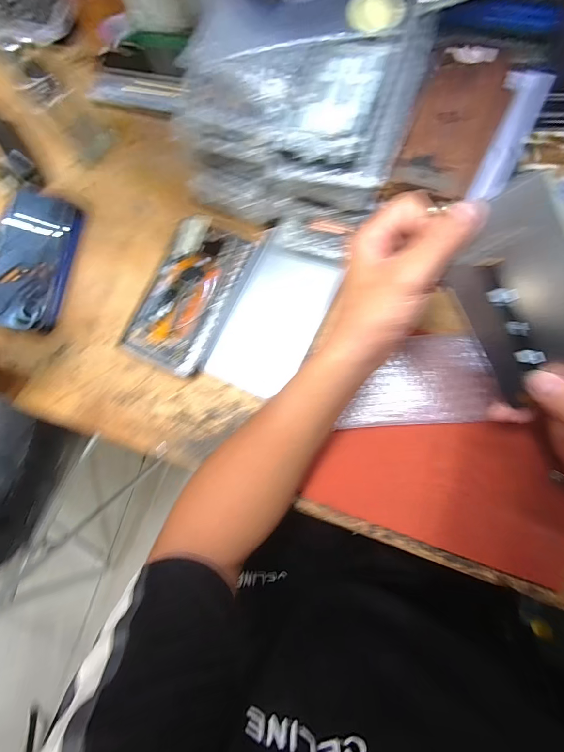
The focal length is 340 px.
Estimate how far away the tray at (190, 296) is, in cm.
38.4
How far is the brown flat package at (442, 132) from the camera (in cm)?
30.5
